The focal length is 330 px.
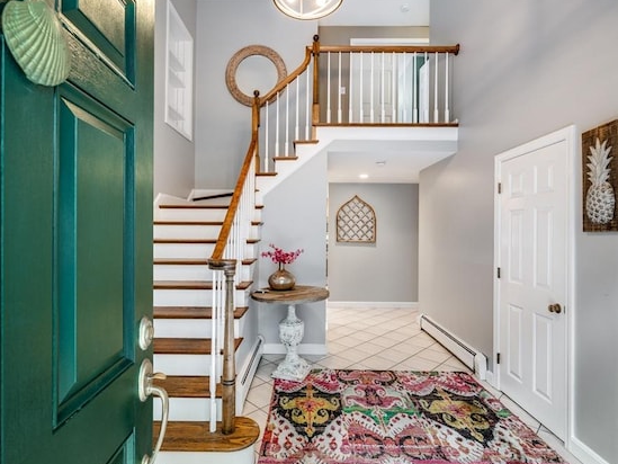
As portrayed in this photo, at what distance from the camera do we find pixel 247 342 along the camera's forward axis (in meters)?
2.94

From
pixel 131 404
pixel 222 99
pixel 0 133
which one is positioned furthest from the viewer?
pixel 222 99

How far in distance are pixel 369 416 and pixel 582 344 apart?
146 cm

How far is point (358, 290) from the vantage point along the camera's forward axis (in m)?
6.20

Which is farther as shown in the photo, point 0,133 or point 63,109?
point 63,109

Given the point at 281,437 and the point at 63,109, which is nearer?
the point at 63,109

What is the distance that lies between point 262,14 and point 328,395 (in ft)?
16.6

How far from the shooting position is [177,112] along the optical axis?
441 centimetres

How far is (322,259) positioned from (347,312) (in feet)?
8.12

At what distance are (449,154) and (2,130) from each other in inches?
157

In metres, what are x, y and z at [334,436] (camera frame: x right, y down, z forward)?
(0.17, 1.37, 2.23)

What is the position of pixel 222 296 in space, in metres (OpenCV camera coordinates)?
(-0.58, 0.44, 2.23)

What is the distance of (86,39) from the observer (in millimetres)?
556

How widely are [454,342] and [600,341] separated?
1.84 meters

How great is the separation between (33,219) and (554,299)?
2812 millimetres

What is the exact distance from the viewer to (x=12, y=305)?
40 cm

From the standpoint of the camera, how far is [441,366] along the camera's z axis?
3.44 metres

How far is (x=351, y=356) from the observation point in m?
3.71

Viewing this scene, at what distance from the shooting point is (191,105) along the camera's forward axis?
4724 mm

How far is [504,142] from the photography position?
2.84m

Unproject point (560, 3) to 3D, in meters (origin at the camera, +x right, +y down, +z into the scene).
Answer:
(1.66, -1.50, 2.24)

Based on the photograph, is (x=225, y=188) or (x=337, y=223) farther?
(x=337, y=223)

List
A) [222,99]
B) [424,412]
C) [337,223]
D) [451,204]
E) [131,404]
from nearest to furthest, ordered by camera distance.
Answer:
1. [131,404]
2. [424,412]
3. [451,204]
4. [222,99]
5. [337,223]
